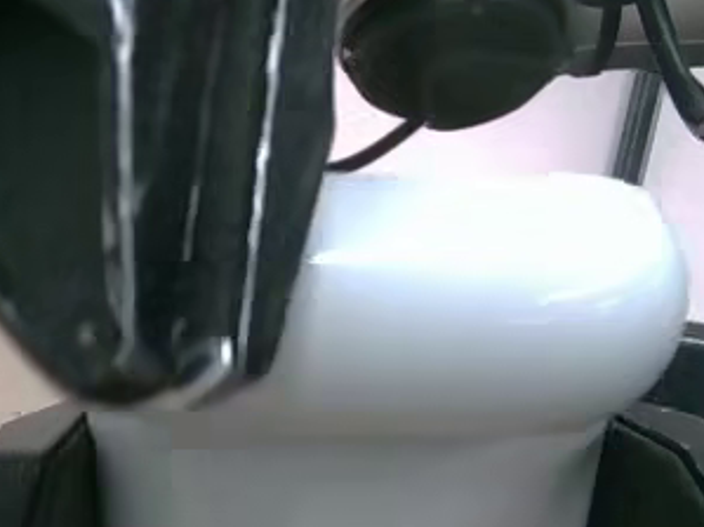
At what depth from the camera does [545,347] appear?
0.076m

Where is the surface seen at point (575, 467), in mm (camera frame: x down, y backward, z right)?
(19, -88, 21)

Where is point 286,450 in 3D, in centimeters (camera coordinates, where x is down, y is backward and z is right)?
(1.7, -8.3, -0.6)

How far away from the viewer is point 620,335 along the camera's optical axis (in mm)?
77

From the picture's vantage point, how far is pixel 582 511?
9.2 cm

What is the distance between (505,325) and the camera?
0.075 m

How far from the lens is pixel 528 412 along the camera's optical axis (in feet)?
0.258

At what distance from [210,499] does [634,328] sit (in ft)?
0.132

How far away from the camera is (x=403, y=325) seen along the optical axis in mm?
74

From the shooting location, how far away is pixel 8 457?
0.079 m

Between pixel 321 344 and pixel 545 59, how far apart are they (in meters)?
0.224

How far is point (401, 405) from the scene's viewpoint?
0.077m

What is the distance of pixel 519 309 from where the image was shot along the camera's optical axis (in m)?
0.075

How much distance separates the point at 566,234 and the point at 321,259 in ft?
0.068

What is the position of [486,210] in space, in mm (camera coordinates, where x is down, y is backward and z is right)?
(-4, -81, 11)
